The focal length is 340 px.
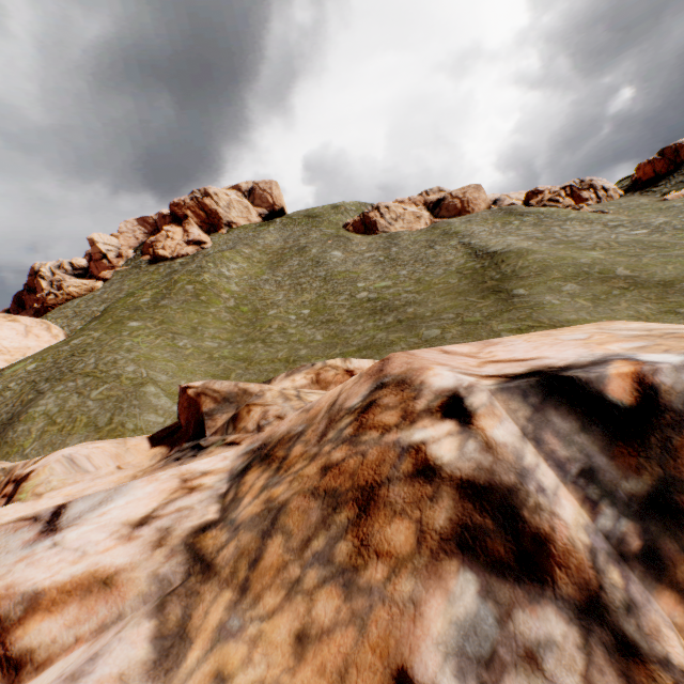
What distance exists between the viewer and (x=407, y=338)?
21.6m

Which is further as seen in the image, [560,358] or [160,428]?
[160,428]

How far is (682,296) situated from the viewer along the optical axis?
16391mm

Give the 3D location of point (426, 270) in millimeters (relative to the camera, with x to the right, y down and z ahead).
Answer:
(8525, -7131, 34312)

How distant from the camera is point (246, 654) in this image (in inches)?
90.5

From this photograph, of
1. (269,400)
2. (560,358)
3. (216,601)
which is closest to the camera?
(216,601)

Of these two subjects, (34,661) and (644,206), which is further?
(644,206)

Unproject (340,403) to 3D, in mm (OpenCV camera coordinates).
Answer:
(-20, 769, 4281)

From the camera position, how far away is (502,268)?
26.5m

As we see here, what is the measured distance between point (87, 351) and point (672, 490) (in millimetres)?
29806

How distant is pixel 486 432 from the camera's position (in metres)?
2.77

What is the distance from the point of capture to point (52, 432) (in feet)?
53.6

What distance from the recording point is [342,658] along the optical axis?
78.5 inches

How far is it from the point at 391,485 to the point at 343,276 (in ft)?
125

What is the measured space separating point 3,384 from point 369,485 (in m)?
30.5

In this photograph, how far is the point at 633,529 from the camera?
8.16 feet

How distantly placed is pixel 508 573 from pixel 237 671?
73.2 inches

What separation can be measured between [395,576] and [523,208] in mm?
54615

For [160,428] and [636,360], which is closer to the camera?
[636,360]

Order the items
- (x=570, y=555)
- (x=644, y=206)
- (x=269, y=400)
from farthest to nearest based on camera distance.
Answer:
1. (x=644, y=206)
2. (x=269, y=400)
3. (x=570, y=555)

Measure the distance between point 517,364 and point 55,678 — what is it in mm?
4743

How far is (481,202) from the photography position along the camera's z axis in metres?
55.7

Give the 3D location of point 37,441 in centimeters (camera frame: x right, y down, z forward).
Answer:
(-1410, 463, 1586)
